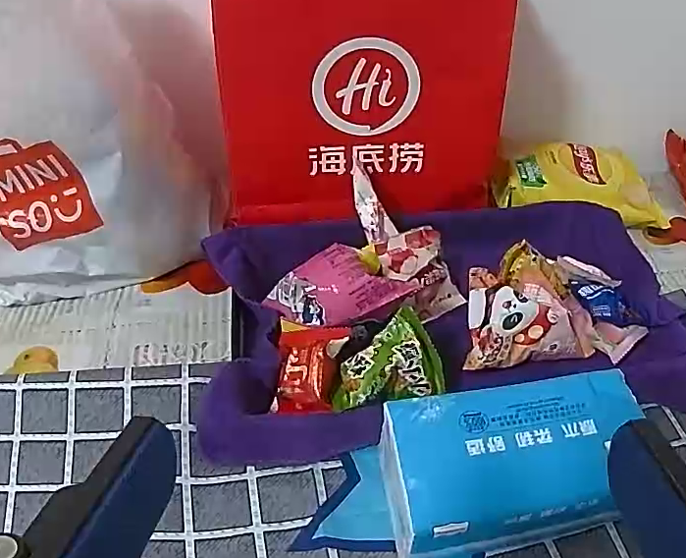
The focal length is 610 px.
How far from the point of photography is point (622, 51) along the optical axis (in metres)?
0.572

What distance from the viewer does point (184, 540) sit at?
0.331 m

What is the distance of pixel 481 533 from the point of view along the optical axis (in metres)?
0.298

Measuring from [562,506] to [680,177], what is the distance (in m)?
0.483

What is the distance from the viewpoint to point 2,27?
31.4 centimetres

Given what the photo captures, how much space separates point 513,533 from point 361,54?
0.347 m

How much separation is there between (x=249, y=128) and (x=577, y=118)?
372 mm

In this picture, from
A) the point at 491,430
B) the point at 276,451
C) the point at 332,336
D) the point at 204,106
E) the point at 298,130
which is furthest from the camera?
the point at 204,106

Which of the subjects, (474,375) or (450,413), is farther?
(474,375)

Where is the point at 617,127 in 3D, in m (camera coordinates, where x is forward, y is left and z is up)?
(0.632, -0.317, 0.176)

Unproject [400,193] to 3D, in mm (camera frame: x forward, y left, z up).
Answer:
(517, -50, 74)

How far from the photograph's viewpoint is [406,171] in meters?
0.505

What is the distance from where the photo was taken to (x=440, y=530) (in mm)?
285

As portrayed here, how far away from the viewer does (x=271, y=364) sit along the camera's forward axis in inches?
15.76

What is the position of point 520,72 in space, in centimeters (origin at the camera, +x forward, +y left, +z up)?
(57.6, -18.1, 21.3)

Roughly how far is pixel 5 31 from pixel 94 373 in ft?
0.809

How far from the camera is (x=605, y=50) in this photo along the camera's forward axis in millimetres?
569

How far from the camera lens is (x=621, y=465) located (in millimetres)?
102

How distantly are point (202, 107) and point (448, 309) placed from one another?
0.977ft

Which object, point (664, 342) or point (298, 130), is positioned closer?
point (664, 342)

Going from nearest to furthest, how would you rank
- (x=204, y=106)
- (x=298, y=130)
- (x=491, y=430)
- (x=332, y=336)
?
1. (x=491, y=430)
2. (x=332, y=336)
3. (x=298, y=130)
4. (x=204, y=106)

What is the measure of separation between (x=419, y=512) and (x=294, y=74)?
12.65 inches

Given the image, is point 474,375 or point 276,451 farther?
point 474,375
